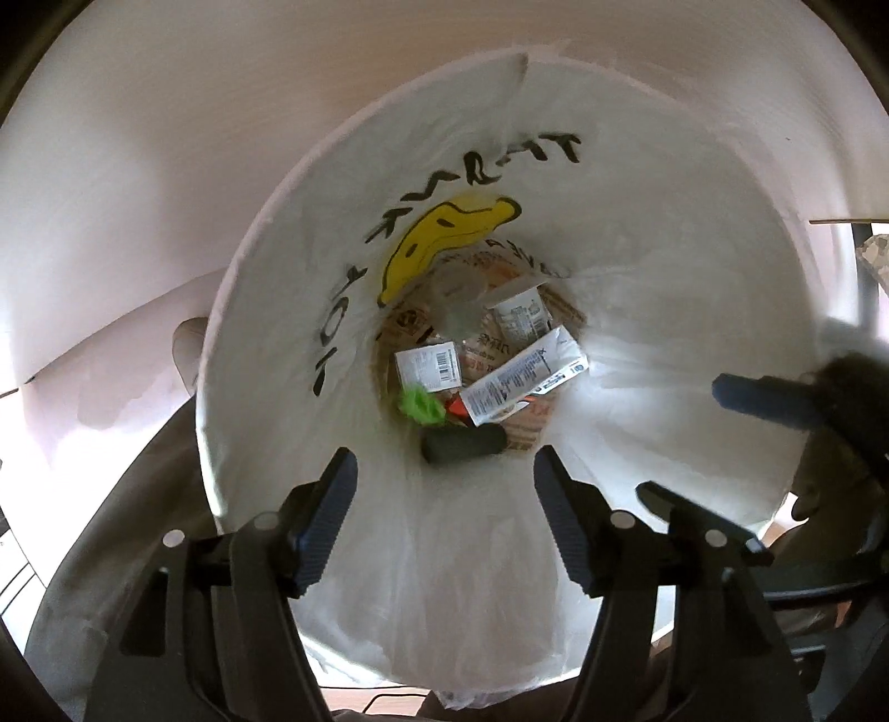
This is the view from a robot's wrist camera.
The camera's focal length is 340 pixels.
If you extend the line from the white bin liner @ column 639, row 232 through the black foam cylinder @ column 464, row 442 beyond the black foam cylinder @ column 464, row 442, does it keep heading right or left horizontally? left
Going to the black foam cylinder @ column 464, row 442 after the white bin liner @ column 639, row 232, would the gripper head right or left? left
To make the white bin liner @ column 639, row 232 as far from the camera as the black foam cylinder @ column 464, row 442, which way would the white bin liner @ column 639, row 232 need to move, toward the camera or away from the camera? away from the camera
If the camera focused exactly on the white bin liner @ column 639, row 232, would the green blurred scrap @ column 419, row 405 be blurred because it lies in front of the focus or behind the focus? behind the focus
